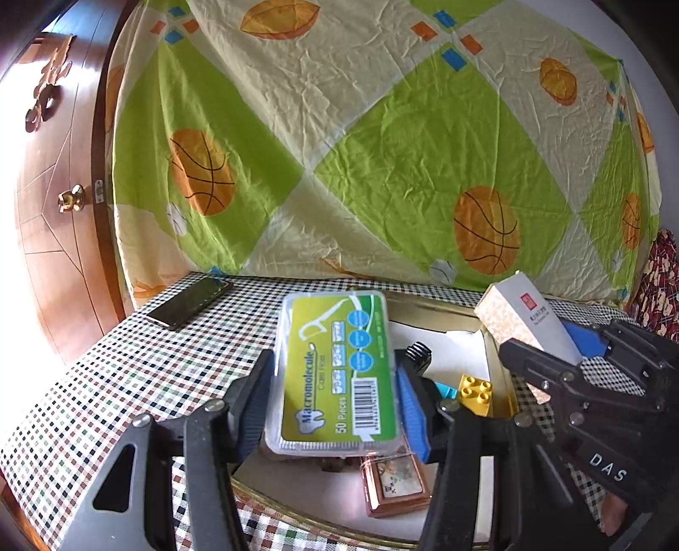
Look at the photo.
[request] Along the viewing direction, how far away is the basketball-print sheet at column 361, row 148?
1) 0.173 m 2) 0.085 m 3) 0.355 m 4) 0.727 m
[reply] 3)
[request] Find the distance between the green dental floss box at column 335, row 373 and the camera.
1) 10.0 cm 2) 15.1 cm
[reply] 1)
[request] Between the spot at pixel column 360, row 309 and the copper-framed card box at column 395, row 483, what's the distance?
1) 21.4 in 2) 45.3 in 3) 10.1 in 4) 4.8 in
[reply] 4)
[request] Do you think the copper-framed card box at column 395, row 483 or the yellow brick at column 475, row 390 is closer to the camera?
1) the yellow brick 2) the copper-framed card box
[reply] 2)
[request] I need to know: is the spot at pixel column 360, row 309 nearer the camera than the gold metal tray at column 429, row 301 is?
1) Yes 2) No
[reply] 1)
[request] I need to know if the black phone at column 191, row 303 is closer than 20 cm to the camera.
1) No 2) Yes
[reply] 1)
